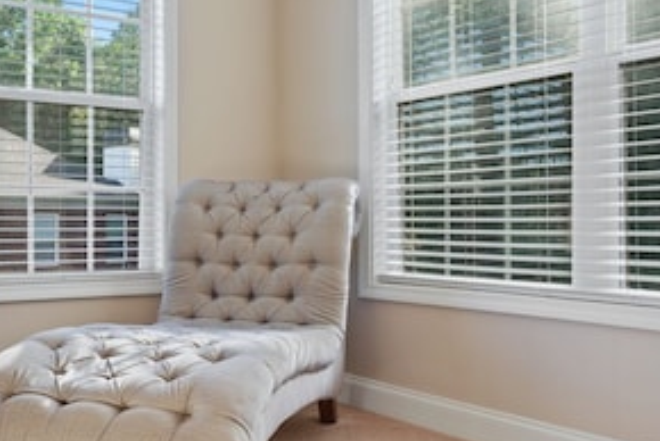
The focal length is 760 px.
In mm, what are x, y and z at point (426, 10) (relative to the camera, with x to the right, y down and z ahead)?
(379, -868, 3264)

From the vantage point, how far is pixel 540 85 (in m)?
2.88

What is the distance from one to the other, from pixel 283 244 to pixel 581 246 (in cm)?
108

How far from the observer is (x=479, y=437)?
2.98m

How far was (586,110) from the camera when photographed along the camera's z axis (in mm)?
2721

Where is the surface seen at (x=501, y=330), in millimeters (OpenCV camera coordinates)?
(609, 407, 2947)

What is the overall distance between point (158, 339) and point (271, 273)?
888mm

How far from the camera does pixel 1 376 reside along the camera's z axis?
180 cm

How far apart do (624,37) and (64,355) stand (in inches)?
79.4

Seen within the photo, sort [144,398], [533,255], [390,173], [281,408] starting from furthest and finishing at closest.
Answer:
[390,173]
[533,255]
[281,408]
[144,398]

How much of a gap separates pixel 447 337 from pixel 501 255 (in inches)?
15.7

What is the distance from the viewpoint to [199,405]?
67.5 inches

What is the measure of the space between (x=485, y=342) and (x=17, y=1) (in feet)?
7.65

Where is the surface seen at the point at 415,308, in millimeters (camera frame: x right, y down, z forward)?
(334, 363, 3254)

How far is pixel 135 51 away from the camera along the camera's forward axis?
3417 millimetres

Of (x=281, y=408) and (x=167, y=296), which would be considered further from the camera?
(x=167, y=296)

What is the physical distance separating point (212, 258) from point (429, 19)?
1.33m

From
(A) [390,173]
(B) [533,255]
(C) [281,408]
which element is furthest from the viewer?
(A) [390,173]

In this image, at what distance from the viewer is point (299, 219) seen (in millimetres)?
3135

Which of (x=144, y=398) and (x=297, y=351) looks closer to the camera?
(x=144, y=398)

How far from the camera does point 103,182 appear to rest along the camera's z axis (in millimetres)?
3308

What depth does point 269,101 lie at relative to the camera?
3.86 metres

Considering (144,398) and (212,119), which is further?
(212,119)
